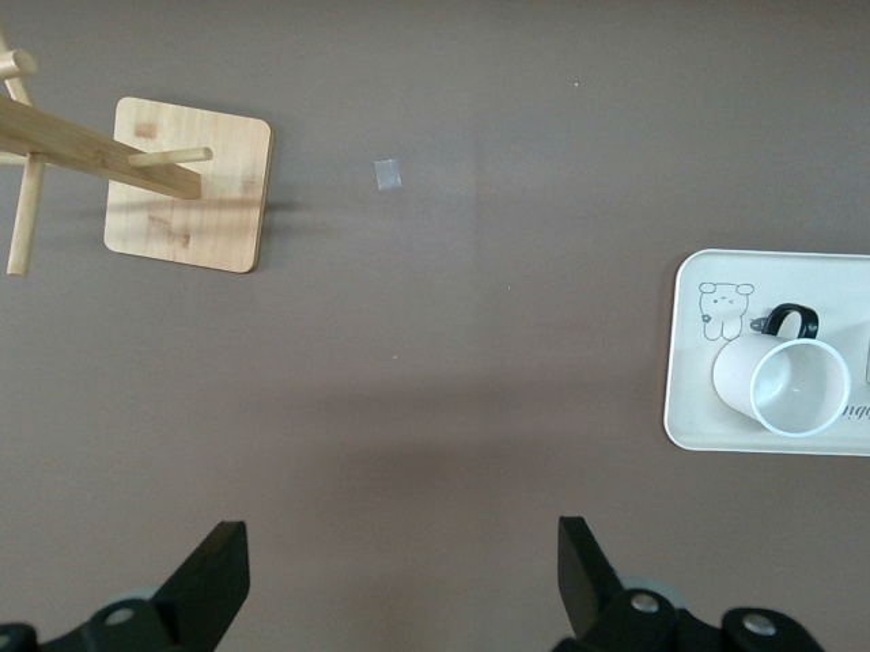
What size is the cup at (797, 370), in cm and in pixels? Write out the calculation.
Real size ≈ 10.0 cm
Edges: (742, 412), (830, 346)
Apparent size = √((830 − 742)² + (412 − 346)²) = 110 px
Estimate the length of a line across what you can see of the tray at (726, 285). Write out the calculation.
Real size ≈ 21.8 cm
Edges: (766, 451), (773, 253)
Apparent size = √((773 − 766)² + (451 − 253)²) = 198 px
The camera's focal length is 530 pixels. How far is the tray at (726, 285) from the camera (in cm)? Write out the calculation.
Depth = focal length × real size / apparent size = 530 × 21.8 / 198 = 58.4 cm
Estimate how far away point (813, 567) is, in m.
0.596
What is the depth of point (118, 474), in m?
0.589
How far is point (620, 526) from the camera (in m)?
0.592
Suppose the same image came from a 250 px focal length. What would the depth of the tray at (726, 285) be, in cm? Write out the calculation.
Depth = focal length × real size / apparent size = 250 × 21.8 / 198 = 27.5 cm
